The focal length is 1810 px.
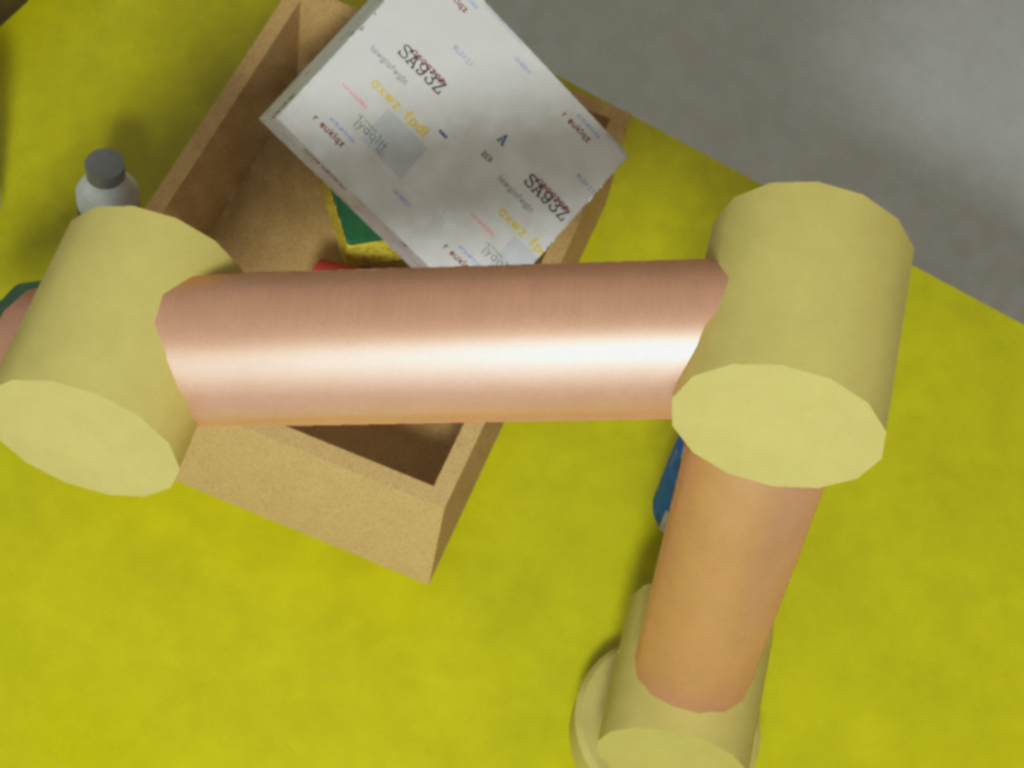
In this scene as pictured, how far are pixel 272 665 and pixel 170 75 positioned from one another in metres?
0.562

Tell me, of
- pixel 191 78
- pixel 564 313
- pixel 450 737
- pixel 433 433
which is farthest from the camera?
pixel 191 78

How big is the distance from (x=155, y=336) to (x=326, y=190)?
63.8 cm

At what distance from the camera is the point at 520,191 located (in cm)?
135.6

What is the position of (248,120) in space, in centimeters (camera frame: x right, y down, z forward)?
(-21.4, -21.4, 147.6)

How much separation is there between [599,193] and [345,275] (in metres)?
0.601

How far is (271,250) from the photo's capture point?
58.76 inches

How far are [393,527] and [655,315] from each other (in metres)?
0.491

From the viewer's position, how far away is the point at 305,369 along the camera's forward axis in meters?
0.879

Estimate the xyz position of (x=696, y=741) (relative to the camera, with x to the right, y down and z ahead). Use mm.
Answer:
(118, 229, 1163)

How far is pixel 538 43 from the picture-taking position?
8.566 feet

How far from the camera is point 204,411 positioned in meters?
0.900

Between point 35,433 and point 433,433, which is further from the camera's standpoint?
point 433,433

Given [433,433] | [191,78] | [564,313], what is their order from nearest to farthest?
[564,313], [433,433], [191,78]

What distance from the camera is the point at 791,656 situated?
136.0 centimetres

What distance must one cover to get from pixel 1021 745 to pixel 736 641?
0.376 metres

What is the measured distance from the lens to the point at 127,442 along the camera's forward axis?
2.920 feet

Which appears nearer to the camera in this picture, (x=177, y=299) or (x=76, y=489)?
(x=177, y=299)

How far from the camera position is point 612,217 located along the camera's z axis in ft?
5.120

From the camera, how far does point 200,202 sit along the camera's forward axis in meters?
1.436

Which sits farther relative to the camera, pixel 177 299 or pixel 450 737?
pixel 450 737

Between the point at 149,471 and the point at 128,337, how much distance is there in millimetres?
73

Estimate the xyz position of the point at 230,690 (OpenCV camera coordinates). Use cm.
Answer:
(-20.0, 21.8, 128.8)
